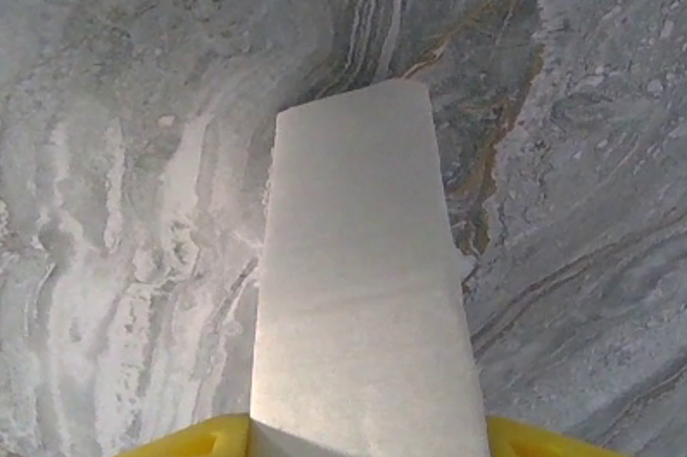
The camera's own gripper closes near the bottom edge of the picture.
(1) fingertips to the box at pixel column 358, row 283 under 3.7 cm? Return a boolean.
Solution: true
